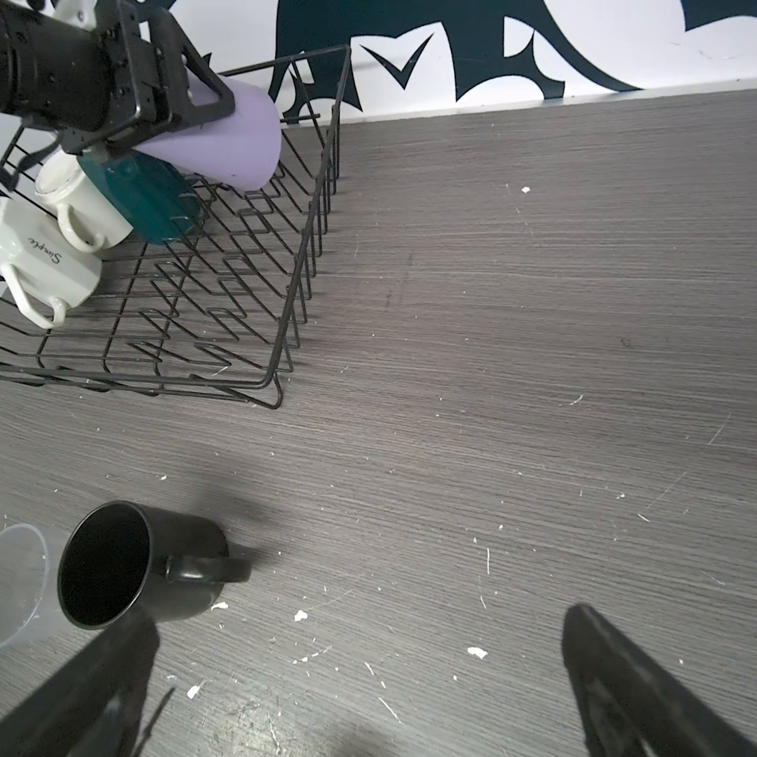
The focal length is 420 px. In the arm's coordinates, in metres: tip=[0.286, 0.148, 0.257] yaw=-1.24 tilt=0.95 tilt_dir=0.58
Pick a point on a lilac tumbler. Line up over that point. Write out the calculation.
Lilac tumbler: at (230, 148)
Going straight down, the gripper lands at: (484, 610)
Gap right in the picture ~ -0.161 m
Gap up in the picture ~ 0.327 m
Picture right, in the arm's axes = (cos(yaw), sin(yaw)) = (cos(-1.24), sin(-1.24)) = (0.325, -0.946)
Picture up, in the arm's axes = (-sin(yaw), cos(yaw)) = (0.946, 0.325)
Move = gap right * picture right + gap up * picture up = -0.161 * (0.325, -0.946) + 0.327 * (0.946, 0.325) = (0.257, 0.259) m
Goal = tip + move = (0.286, 0.148) + (0.257, 0.259) = (0.543, 0.407) m
Distance to move = sqrt(0.257**2 + 0.259**2) = 0.365 m
Lined up before moving (within 0.02 m)? 0.365 >= 0.02, so no
